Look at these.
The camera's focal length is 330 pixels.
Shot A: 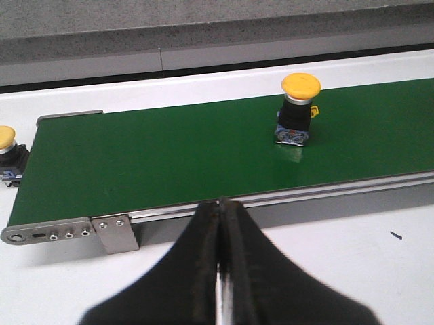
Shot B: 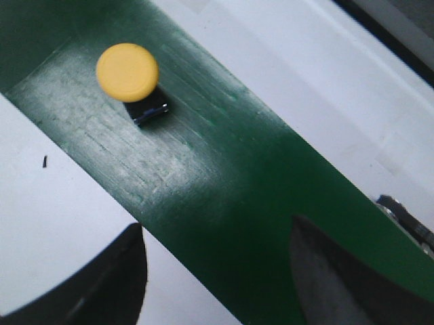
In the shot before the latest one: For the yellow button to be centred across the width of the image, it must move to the left.
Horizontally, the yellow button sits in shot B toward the left.
